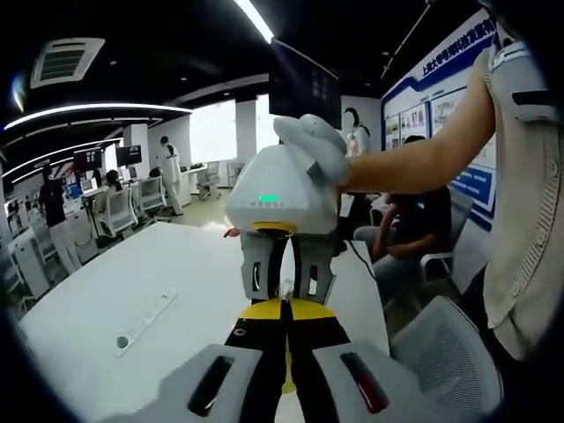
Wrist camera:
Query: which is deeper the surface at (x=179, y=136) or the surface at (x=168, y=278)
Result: surface at (x=179, y=136)
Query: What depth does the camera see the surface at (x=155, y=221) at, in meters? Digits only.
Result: 2.81
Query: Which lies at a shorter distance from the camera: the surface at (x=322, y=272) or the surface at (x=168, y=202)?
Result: surface at (x=322, y=272)
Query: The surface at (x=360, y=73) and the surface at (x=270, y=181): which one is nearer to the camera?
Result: surface at (x=270, y=181)
